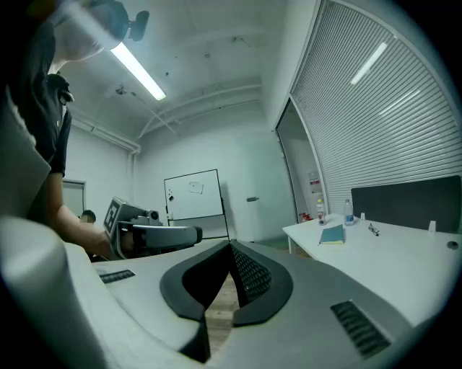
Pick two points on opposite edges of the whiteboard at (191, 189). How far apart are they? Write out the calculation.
Actual size ≈ 84.4 cm
Edges: (190, 175), (195, 217)
Size in pixels = √((195 − 190)² + (217 − 175)²) = 42 px
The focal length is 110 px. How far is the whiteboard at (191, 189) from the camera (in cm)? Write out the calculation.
Distance = focal length × actual size / size in pixels = 110 × 84.4 / 42 = 221.0 cm
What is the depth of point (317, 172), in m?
1.948
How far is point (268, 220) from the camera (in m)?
1.936
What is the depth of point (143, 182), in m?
2.517
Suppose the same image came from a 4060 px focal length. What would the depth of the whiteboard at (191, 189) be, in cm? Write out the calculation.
Distance = focal length × actual size / size in pixels = 4060 × 84.4 / 42 = 8158.7 cm
